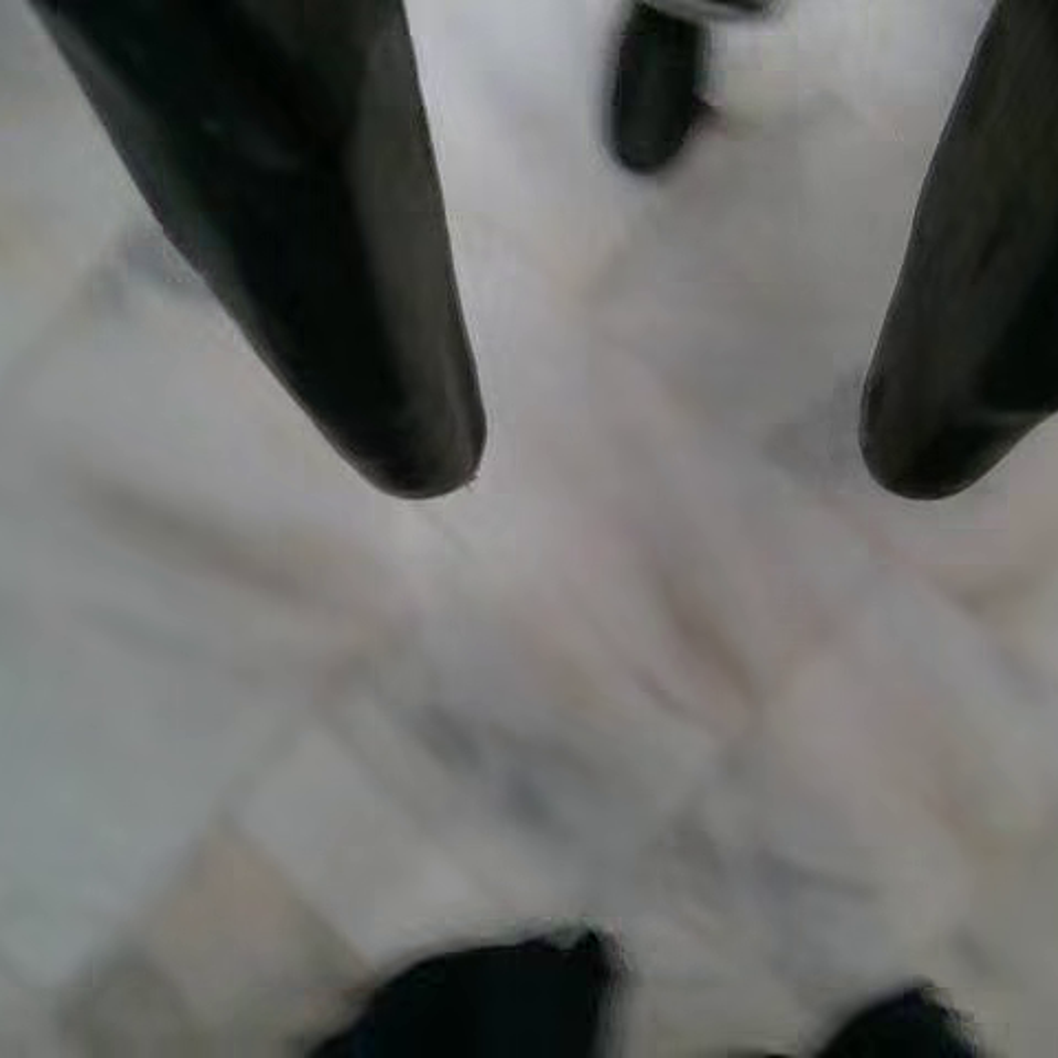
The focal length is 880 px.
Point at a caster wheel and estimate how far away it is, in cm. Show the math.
Position in the image: (660, 76)
Edge pixels: (613, 84), (698, 95)
Size in pixels = √((698 − 613)² + (95 − 84)²) = 86 px
Physical size ≈ 5.5 cm
Depth = focal length × physical size ÷ size in pixels = 880 × 5.5 ÷ 86 = 56.3 cm
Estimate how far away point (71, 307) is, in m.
0.587
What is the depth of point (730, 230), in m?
0.609
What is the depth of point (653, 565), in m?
0.668
